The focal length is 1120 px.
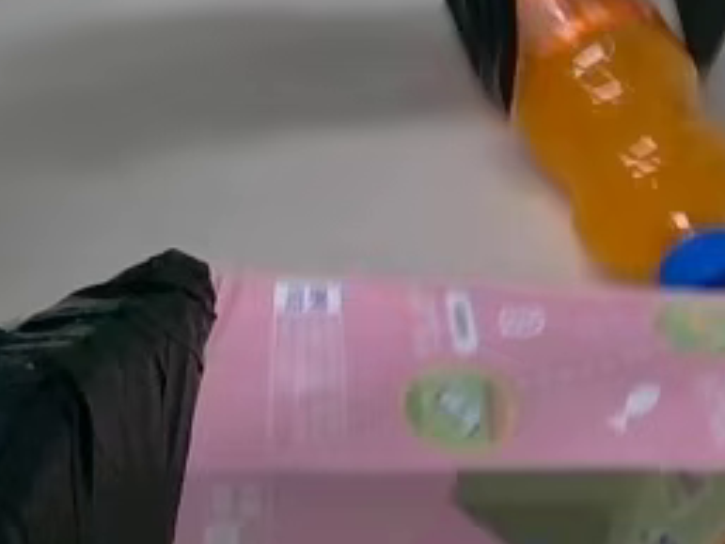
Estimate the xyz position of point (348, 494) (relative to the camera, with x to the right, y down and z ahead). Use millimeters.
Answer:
(-2, 44, 223)

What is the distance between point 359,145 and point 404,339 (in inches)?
5.20

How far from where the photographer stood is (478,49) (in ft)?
1.141

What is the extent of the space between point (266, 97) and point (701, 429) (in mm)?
203

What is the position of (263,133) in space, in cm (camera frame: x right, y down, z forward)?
(-3.1, -4.5, 36.2)

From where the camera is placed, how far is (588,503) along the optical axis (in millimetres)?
228

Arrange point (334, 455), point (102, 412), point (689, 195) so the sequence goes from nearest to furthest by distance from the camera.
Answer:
1. point (102, 412)
2. point (334, 455)
3. point (689, 195)

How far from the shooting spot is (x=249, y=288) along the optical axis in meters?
0.249

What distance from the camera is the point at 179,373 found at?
0.313 feet

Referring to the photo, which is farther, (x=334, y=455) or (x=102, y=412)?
(x=334, y=455)

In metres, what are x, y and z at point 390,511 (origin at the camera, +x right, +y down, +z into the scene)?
(0.006, 0.048, 0.226)

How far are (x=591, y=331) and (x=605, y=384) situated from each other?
0.050ft

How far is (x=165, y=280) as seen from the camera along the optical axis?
0.101 metres

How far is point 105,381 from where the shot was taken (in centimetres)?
7.9

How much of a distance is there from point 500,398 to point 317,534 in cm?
4.6

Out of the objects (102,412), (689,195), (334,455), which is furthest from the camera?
(689,195)

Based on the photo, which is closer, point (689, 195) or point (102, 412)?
point (102, 412)

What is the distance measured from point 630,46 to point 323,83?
0.111 metres

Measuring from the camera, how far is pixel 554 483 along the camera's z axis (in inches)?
8.83

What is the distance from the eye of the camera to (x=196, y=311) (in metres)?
0.102

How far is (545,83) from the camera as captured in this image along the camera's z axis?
0.339 meters

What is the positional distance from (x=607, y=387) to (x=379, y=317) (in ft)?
0.170
